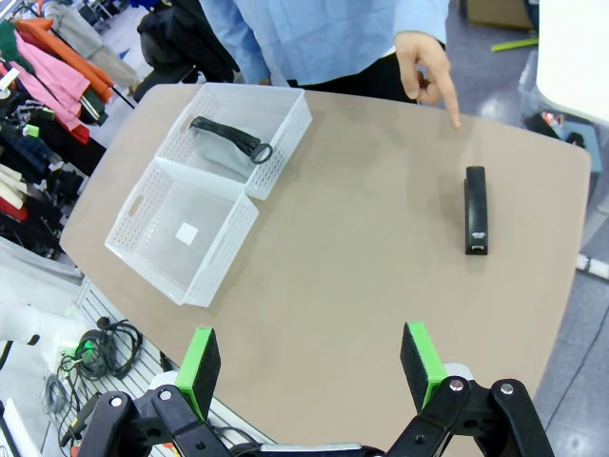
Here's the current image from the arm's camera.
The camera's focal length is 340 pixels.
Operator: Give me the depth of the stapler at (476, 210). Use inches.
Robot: 16.5 inches
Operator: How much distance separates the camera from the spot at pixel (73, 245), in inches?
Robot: 33.0 inches
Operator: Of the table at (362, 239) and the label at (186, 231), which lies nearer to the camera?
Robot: the table
